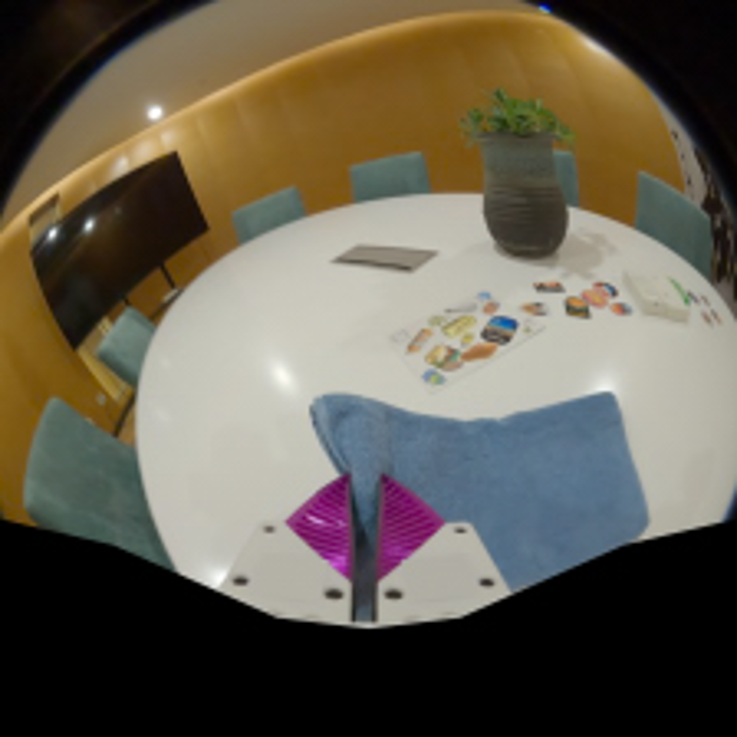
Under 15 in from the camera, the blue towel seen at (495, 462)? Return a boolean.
True
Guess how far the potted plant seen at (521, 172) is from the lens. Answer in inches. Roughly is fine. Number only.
15
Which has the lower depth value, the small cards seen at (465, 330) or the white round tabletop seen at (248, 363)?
small cards
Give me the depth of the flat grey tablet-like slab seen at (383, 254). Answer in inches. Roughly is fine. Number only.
28
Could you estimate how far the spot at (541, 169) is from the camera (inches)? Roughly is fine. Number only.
15
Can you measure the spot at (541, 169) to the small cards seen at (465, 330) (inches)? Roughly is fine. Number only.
15
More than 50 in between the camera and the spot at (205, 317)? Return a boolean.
False
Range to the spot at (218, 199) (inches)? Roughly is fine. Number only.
100
